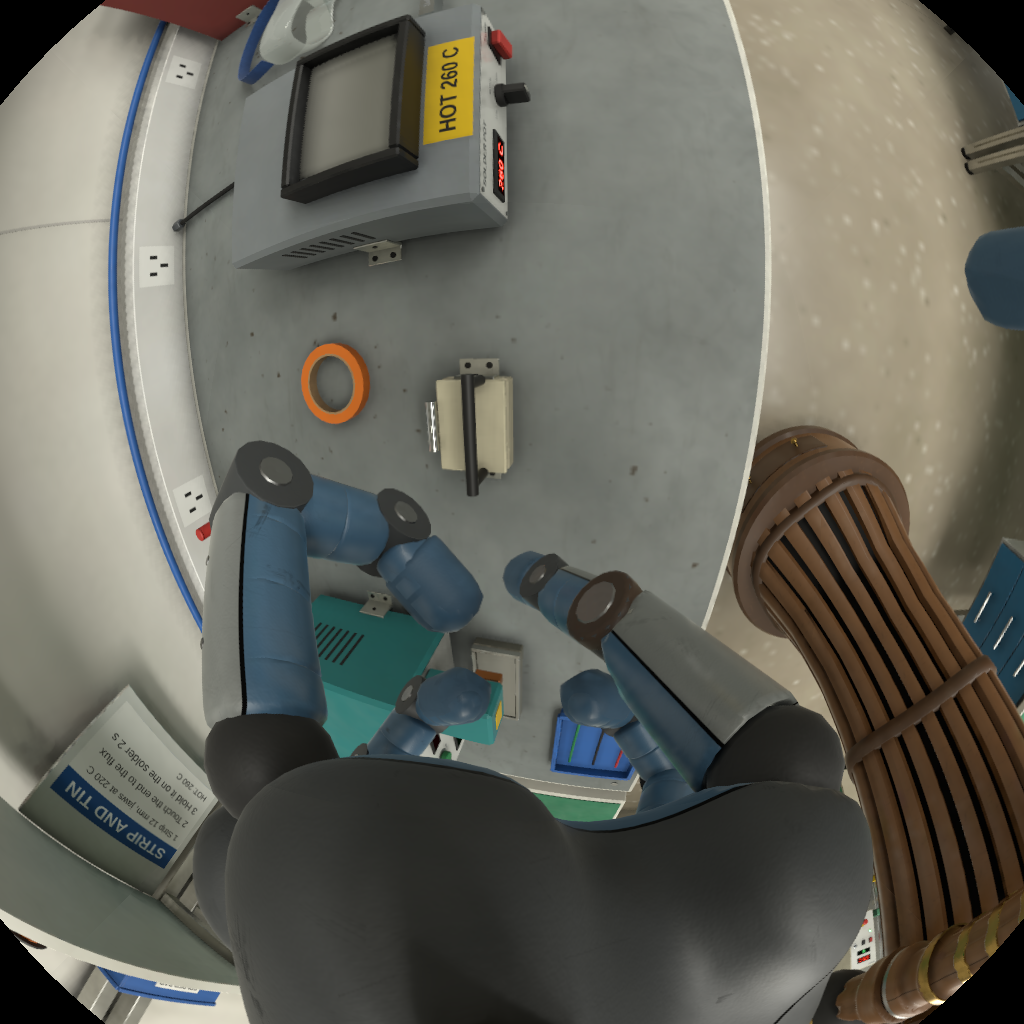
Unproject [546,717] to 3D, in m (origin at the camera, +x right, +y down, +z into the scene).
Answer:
(0.050, 0.297, 0.515)

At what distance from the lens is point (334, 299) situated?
12.88 inches

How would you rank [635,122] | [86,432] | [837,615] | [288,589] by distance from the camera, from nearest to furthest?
[288,589] → [635,122] → [86,432] → [837,615]

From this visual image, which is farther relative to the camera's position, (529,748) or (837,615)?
(837,615)

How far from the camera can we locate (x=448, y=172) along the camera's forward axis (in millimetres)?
184

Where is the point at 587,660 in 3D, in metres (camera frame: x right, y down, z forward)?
(0.091, 0.179, 0.446)

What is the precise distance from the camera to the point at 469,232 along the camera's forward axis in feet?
0.906

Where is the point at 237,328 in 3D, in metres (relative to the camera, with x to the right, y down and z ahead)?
(-0.336, -0.225, 0.364)

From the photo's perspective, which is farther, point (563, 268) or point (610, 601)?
point (563, 268)

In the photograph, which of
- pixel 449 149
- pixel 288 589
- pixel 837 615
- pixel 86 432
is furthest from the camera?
pixel 837 615

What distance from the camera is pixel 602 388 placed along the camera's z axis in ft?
1.024

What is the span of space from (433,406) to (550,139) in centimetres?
26.1

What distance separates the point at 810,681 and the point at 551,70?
208.3cm

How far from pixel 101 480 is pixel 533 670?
2.173 ft

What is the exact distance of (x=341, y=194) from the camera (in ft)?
0.659

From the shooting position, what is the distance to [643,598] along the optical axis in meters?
0.090

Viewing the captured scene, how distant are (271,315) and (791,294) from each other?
1206 millimetres

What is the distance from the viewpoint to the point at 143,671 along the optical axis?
1.290 feet

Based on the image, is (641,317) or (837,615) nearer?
(641,317)

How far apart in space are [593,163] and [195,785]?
98.6 cm

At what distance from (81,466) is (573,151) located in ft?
2.211

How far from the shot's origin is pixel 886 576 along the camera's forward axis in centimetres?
59.7

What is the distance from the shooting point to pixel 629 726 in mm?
137
